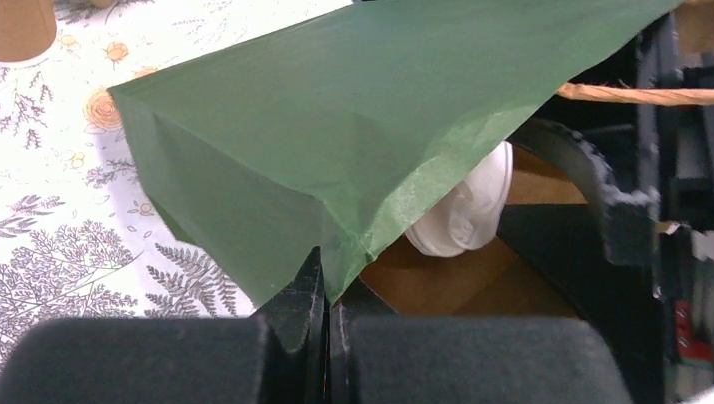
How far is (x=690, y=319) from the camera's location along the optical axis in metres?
0.13

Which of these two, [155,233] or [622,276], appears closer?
[622,276]

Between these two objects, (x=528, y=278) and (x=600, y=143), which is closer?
(x=600, y=143)

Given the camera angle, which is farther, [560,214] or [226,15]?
[226,15]

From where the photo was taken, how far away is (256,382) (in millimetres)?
32

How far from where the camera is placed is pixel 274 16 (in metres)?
0.43

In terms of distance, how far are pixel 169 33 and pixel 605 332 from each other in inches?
15.77

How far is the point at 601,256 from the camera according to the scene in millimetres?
201

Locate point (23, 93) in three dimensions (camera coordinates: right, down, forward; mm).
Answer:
(-264, -86, 324)

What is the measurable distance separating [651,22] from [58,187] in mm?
368

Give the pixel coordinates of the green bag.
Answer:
[361, 102]

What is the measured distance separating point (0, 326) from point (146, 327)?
33.4cm

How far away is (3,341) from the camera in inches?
10.66

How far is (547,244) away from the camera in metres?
0.22

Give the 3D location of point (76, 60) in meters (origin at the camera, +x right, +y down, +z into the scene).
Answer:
(-0.236, -0.119, 0.346)

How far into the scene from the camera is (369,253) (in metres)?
0.10

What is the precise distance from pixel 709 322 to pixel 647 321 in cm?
5.7

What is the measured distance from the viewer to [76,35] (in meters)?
0.35
